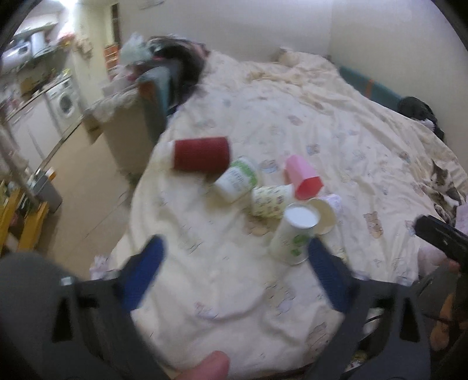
Would a 10 centimetres gap between the fingers be too small for the yellow cartoon cup seen at (270,200)?

no

Horizontally, relative to the red ribbed cup seen at (200,157), is the pink cup seen at (302,176) left or right in the picture?

right

camera frame: the location of the red ribbed cup seen at (200,157) relative to the yellow cartoon cup seen at (270,200), as left/right, up/down, forward/back distances? Measure in cm.

left 13 centimetres; up 8 centimetres; forward 4 centimetres

The pink cup seen at (302,176) needs to end up where the white-green cup seen at (238,179) is; how far left/right, up/down and forward/back should it go by the camera's axes? Measure in cm.

left 13 centimetres; down 1 centimetre; back 1 centimetre

